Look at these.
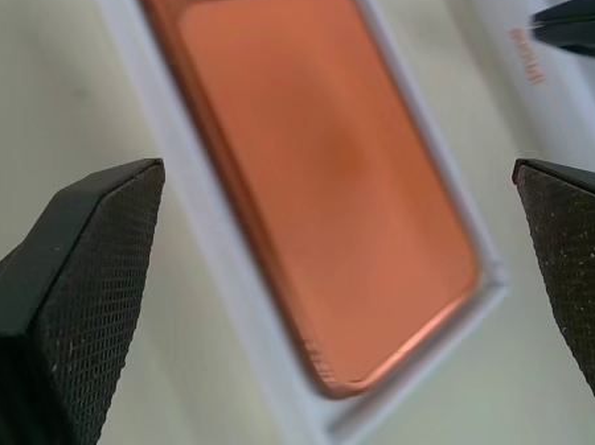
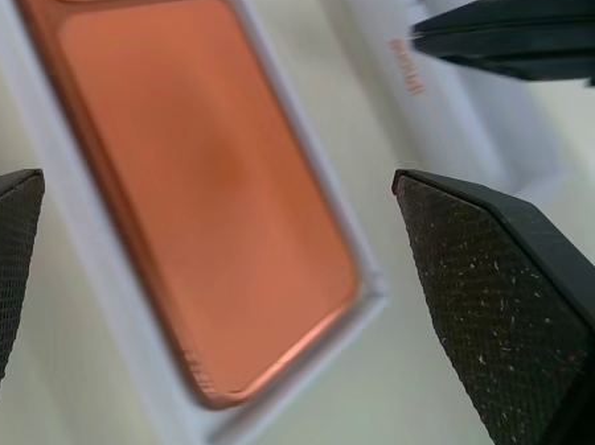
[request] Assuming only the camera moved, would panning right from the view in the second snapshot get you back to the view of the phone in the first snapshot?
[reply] no
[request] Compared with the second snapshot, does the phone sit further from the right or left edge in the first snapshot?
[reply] left
